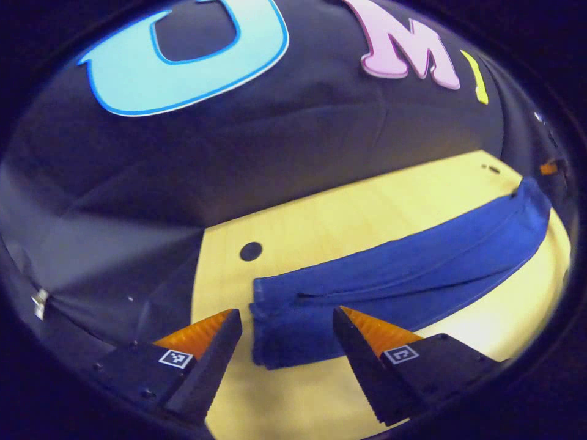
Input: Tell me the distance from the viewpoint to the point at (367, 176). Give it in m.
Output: 0.425m.
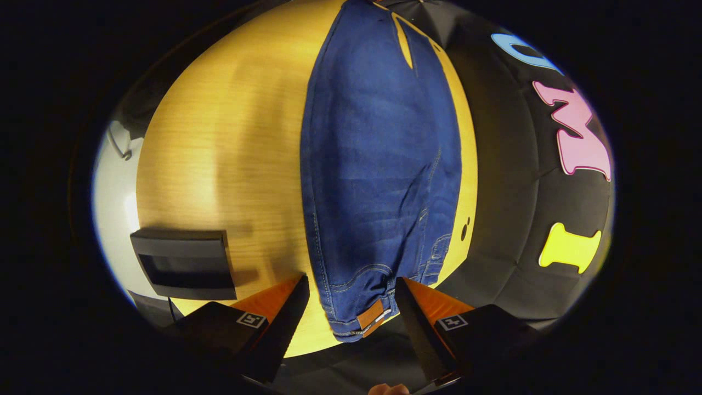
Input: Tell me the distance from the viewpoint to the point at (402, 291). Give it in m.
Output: 0.116m.
